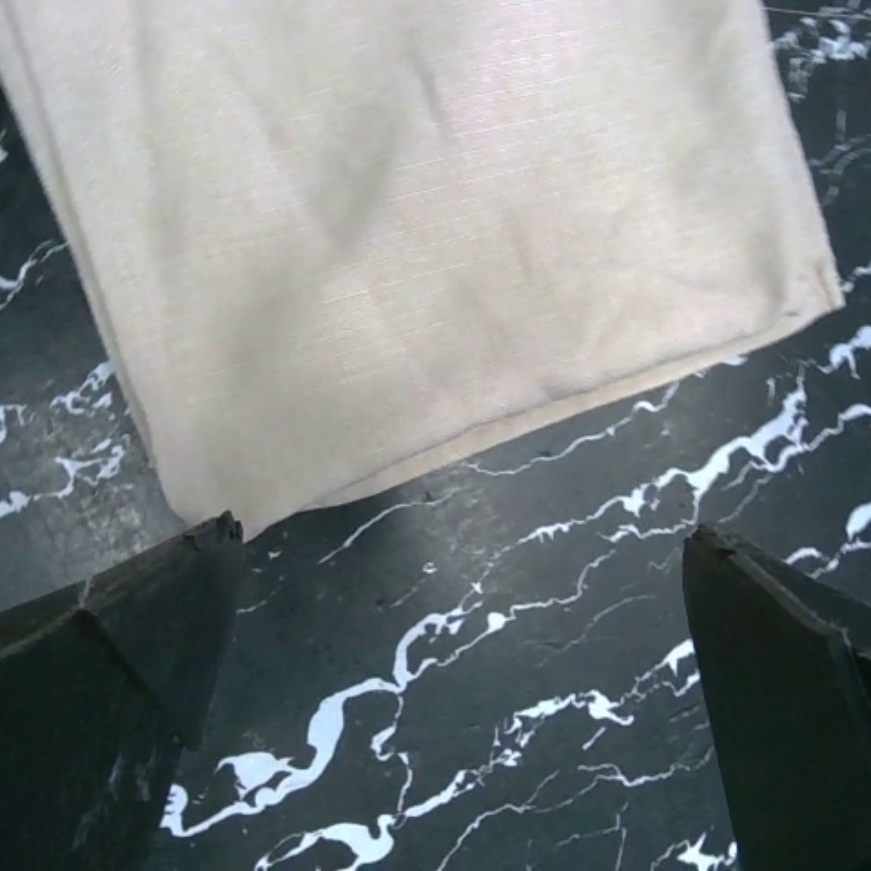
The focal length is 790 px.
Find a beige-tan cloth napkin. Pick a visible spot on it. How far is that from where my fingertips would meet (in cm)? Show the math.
Where the fingertips would meet: pixel (457, 536), depth ≈ 14.9 cm
Beige-tan cloth napkin: pixel (441, 216), depth ≈ 26.5 cm
Forward = object depth − fingertip depth = 26.5 − 14.9 = 11.6 cm
Right of the fingertips ≈ -1.1 cm
Down from the fingertips ≈ -9.4 cm
Total distance = √(forward² + right² + down²) = √(11.6² + (-1.1)² + (-9.4)²) = 15.0 cm
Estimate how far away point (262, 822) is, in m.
0.272
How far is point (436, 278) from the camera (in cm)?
26.4
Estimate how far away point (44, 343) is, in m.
0.241
